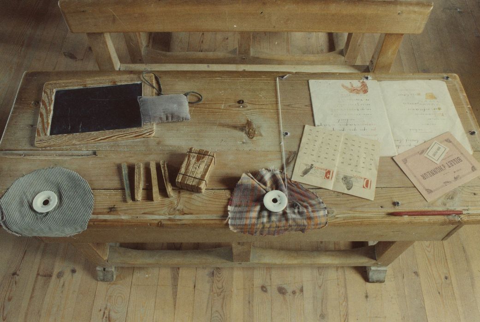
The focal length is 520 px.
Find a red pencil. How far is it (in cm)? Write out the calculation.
Position in the image: (428, 213)
Opposite edges: (390, 213), (462, 212)
Size in the image = sqrt((462 - 390)^2 + (213 - 212)^2) = 72 px
Actual size: about 16.3 cm
Distance = focal length * actual size / size in the image = 520 * 16.3 / 72 = 117.7 cm
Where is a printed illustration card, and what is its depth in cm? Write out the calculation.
Position in the image: (338, 161)
Opposite edges: (299, 150), (376, 174)
Size in the image = sqrt((376 - 299)^2 + (174 - 150)^2) = 81 px
Actual size: about 19.4 cm
Distance = focal length * actual size / size in the image = 520 * 19.4 / 81 = 124.5 cm
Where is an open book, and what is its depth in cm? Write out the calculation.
Position in the image: (388, 111)
Opposite edges: (311, 101), (459, 121)
Size in the image = sqrt((459 - 311)^2 + (121 - 101)^2) = 149 px
Actual size: about 38.4 cm
Distance = focal length * actual size / size in the image = 520 * 38.4 / 149 = 134.0 cm
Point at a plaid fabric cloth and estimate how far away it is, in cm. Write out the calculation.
Position in the image: (269, 221)
Opposite edges: (230, 202), (326, 212)
Size in the image = sqrt((326 - 230)^2 + (212 - 202)^2) = 97 px
Actual size: about 21.7 cm
Distance = focal length * actual size / size in the image = 520 * 21.7 / 97 = 116.3 cm
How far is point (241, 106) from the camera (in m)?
1.346
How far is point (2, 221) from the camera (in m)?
1.150
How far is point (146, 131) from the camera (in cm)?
128.5
